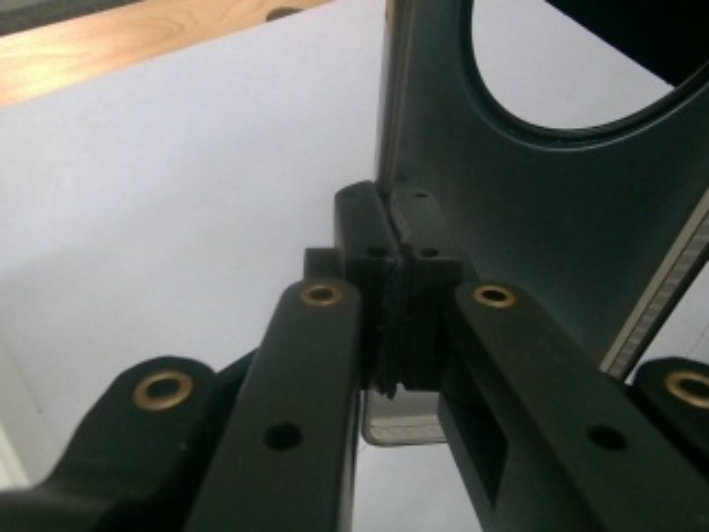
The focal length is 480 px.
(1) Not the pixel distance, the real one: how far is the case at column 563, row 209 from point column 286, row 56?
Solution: 30.6 centimetres
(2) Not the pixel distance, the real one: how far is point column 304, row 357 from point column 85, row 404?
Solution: 19.6 centimetres
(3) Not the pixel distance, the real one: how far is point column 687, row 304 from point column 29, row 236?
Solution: 40.1 centimetres
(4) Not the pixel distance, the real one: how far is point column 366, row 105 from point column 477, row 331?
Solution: 32.1 centimetres
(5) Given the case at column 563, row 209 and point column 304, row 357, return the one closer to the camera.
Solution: point column 304, row 357
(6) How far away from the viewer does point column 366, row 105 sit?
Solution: 36.3 centimetres
